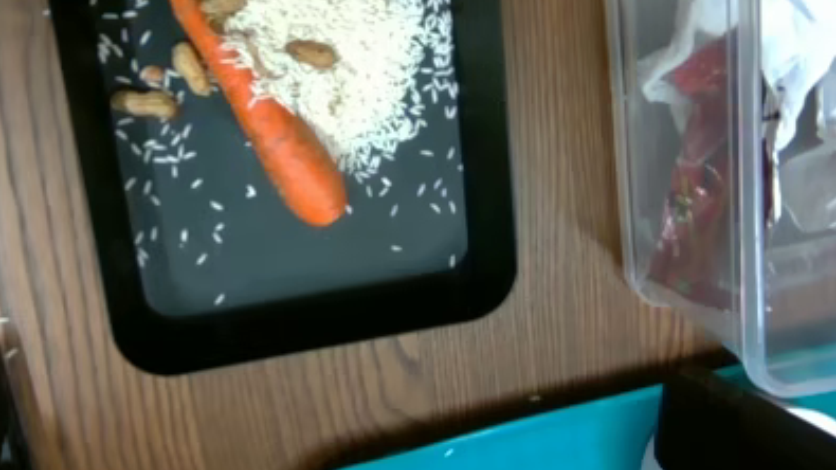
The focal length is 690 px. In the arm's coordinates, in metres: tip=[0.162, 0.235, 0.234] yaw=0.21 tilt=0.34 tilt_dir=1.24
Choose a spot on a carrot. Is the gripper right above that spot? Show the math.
Carrot: at (301, 168)
Spot straight below the gripper: (243, 138)
Gap right in the image ~ 0.024 m
Gap up in the image ~ -0.010 m
Image right, in the arm's axes = (cos(yaw), sin(yaw)) = (cos(0.21), sin(0.21)) = (0.978, 0.208)
Image up, in the arm's axes = (-sin(yaw), cos(yaw)) = (-0.208, 0.978)
Move = gap right * image right + gap up * image up = 0.024 * (0.978, 0.208) + (-0.010) * (-0.208, 0.978) = (0.026, -0.005) m
New position = tip + move = (0.162, 0.235) + (0.026, -0.005) = (0.188, 0.230) m
Distance to move = sqrt(0.026**2 + (-0.005)**2) = 0.026 m
Lined up (within 0.02 m)? 0.026 >= 0.02, so no
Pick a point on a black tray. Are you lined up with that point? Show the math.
Black tray: at (301, 286)
Spot straight below the gripper: (243, 138)
Gap right in the image ~ 0.028 m
Gap up in the image ~ -0.076 m
Image right, in the arm's axes = (cos(yaw), sin(yaw)) = (cos(0.21), sin(0.21)) = (0.978, 0.208)
Image up, in the arm's axes = (-sin(yaw), cos(yaw)) = (-0.208, 0.978)
Move = gap right * image right + gap up * image up = 0.028 * (0.978, 0.208) + (-0.076) * (-0.208, 0.978) = (0.043, -0.069) m
New position = tip + move = (0.162, 0.235) + (0.043, -0.069) = (0.205, 0.166) m
Distance to move = sqrt(0.043**2 + (-0.069)**2) = 0.081 m
Lined up (within 0.02 m)? 0.081 >= 0.02, so no
